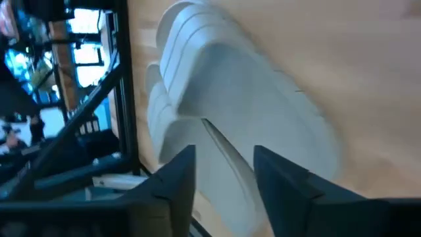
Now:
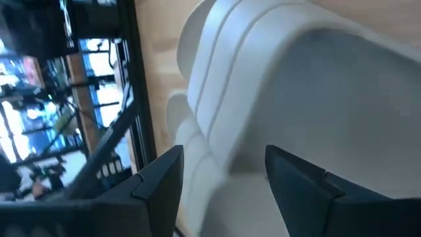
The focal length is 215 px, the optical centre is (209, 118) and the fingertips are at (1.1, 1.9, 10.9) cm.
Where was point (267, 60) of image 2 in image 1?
[195, 55]
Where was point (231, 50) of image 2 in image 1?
[182, 44]
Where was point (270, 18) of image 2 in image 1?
[203, 31]
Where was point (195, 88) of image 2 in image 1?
[164, 63]
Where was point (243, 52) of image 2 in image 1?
[188, 48]
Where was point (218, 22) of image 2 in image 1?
[180, 24]
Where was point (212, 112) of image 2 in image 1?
[171, 80]
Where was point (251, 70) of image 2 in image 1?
[188, 59]
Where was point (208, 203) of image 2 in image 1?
[165, 133]
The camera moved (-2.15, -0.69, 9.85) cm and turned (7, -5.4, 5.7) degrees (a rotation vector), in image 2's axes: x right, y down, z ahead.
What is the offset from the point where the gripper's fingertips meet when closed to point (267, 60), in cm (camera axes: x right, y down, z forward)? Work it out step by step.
Same point in image 1: (195, 55)
Lens distortion: small
With the camera's turn undone = (195, 55) rotated by (-7, 5.4, -5.7) degrees = (211, 83)
Disparity in x = 211 − 267 = -56 px
Pixels from centre = 211 − 209 = 2 px
Depth = (focal length × move right − pixels from centre × move ahead) / disparity = (215 × (-2.15) − 2 × 9.85) / (-56) = (-462.25 − 19.7) / (-56) = -481.95 / (-56) = 8.6 cm
Right of the camera = (x − centre x) × depth / focal length = (267 − 209) × 8.6 / 215 = 2.3 cm
Down from the camera = (y − centre y) × depth / focal length = (60 − 118) × 8.6 / 215 = -2.3 cm
From the fingertips = (right, down, depth) − fingertips = (2.3, -2.3, 8.6) − (1.1, 1.9, 10.9) = (1.2, -4.2, -2.3) cm
Between the fingers? no
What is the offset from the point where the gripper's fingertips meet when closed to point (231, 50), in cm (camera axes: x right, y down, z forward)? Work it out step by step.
Same point in image 1: (182, 44)
Lens distortion: small
With the camera's turn undone = (182, 44) rotated by (-7, 5.4, -5.7) degrees = (197, 75)
Disparity in x = 197 − 231 = -34 px
Pixels from centre = 197 − 209 = -12 px
Depth = (focal length × move right − pixels from centre × move ahead) / disparity = (215 × (-2.15) − (-12) × 9.85) / (-34) = (-462.25 − (-118.2)) / (-34) = -344.05 / (-34) = 10.1 cm
Right of the camera = (x − centre x) × depth / focal length = (231 − 209) × 10.1 / 215 = 1.0 cm
Down from the camera = (y − centre y) × depth / focal length = (50 − 118) × 10.1 / 215 = -3.2 cm
From the fingertips = (right, down, depth) − fingertips = (1.0, -3.2, 10.1) − (1.1, 1.9, 10.9) = (-0.1, -5.1, -0.8) cm
Between the fingers? no
